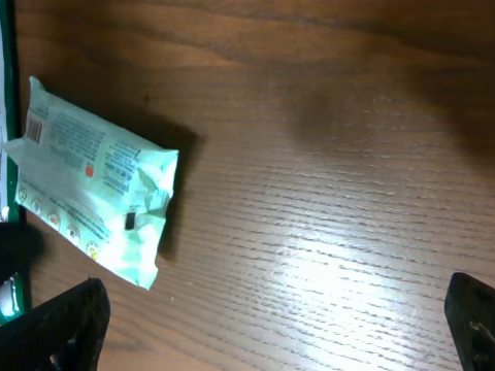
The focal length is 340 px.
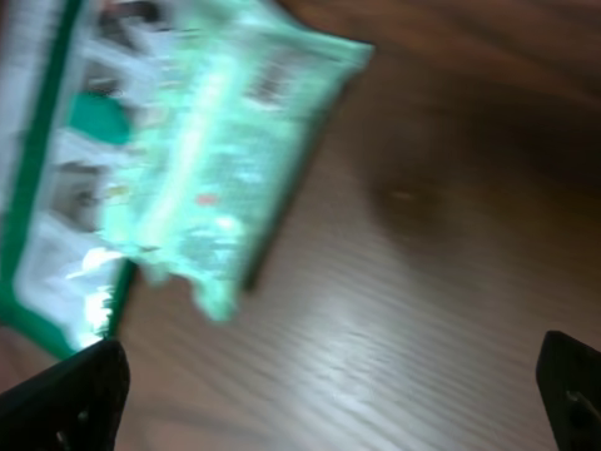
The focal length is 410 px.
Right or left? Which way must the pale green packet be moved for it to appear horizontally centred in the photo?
Right
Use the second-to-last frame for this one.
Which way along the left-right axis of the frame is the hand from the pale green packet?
Right
